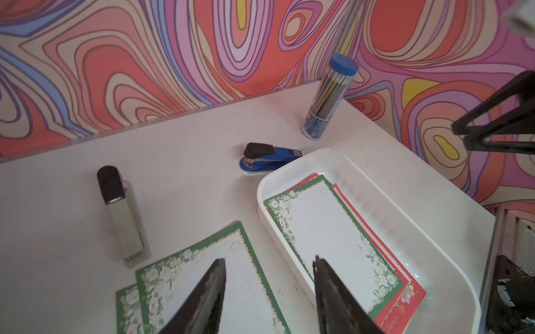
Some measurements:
How far forward until the jaws are level with the blue stapler?
~13 inches

The stationery paper at (127,296): left or right of the hand?
Left

Given the gripper's current pointing direction, how far ahead of the fingertips is the stationery paper at (127,296)?
~4 inches

